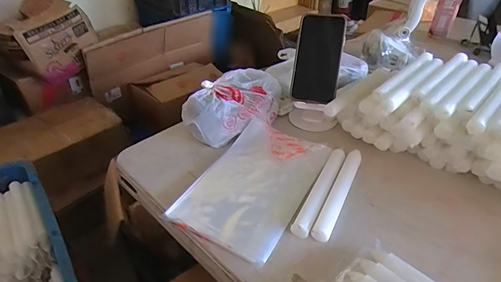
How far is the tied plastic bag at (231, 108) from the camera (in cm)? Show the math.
Opposite edges: (185, 125), (278, 81)
Actual size ≈ 18.9 cm
Apparent size = √((278 − 185)² + (125 − 81)²) = 103 px
Focal length ≈ 350 px
Depth = focal length × actual size ÷ apparent size = 350 × 18.9 ÷ 103 = 64.2 cm
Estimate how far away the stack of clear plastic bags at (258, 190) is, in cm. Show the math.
Opposite edges: (278, 130), (212, 241)
Actual size ≈ 19.6 cm
Apparent size = √((278 − 212)² + (241 − 130)²) = 129 px
Depth = focal length × actual size ÷ apparent size = 350 × 19.6 ÷ 129 = 53.2 cm
